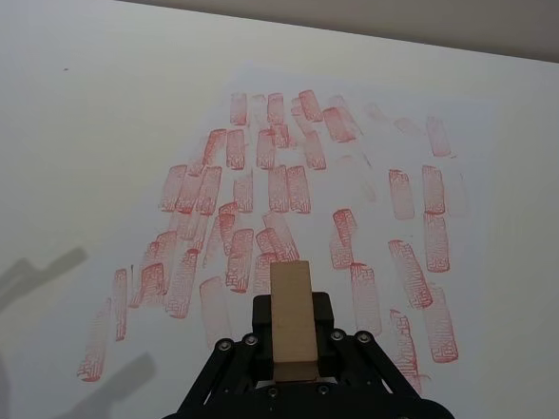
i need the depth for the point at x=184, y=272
about 8.0in
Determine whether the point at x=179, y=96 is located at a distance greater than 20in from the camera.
no
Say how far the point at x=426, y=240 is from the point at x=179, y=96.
about 7.9in
